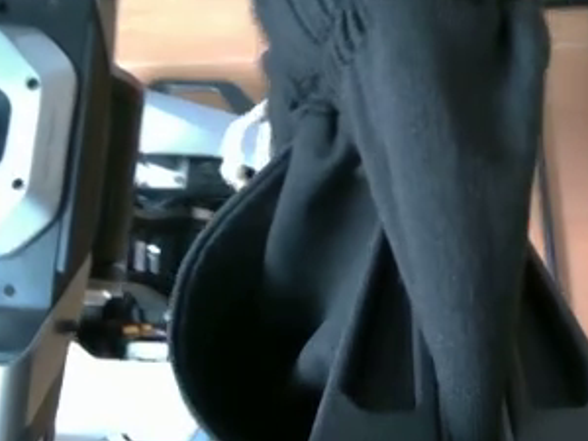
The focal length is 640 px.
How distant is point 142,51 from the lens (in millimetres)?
1358

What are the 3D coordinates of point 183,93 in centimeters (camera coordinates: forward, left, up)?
(112.3, 18.1, 21.5)

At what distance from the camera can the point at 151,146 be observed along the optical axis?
42.15 inches

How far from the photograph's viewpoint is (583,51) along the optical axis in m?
1.274

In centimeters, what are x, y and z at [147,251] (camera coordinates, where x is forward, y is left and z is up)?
(103.4, 22.1, -5.0)

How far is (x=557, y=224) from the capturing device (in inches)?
47.71

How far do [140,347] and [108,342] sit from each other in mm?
50

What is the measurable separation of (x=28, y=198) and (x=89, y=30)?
11.4 centimetres

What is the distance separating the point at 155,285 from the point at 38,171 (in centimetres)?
64.6

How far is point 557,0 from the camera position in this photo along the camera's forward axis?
1292 mm

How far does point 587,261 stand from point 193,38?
3.011 feet

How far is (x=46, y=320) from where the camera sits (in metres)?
0.393

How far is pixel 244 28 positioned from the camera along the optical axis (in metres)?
1.343

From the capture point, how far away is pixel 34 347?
0.380 m

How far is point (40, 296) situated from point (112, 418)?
64.4 cm

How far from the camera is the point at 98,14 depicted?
1.421ft

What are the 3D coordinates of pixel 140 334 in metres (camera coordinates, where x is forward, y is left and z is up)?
(1.037, 0.235, -0.179)
